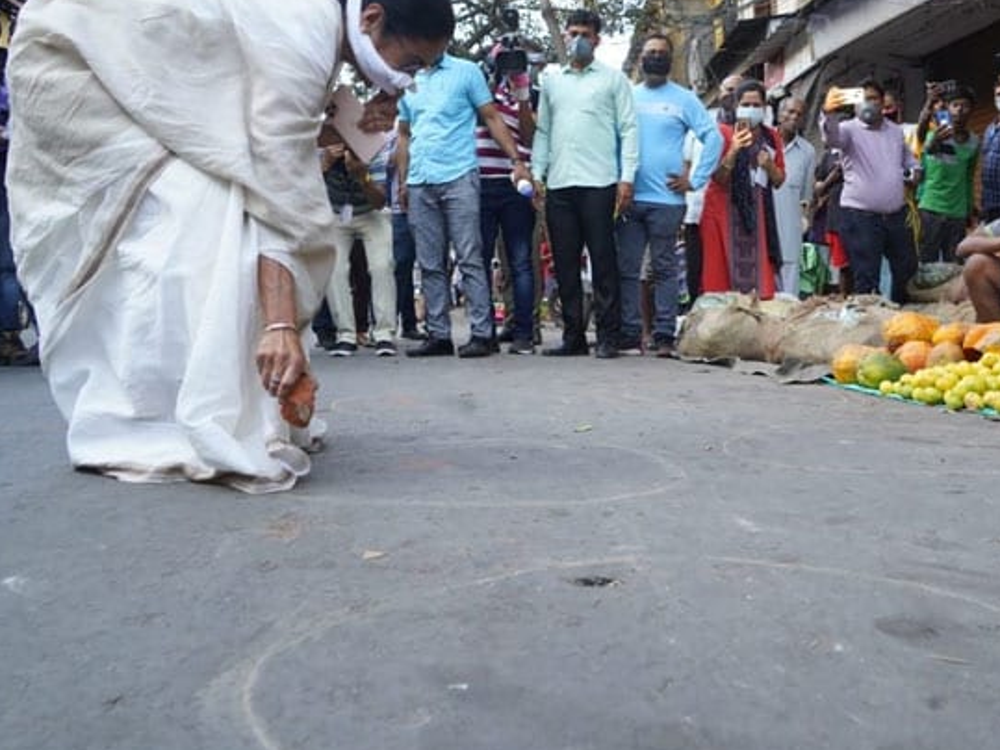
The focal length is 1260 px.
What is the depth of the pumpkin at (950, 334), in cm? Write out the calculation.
Edge pixels: (931, 341), (974, 325)
Actual span ≈ 21.0 cm
Span in the image = √((974 − 931)² + (341 − 325)²) = 46 px
Distance = focal length × actual span ÷ span in the image = 1260 × 21.0 ÷ 46 = 575.2 cm
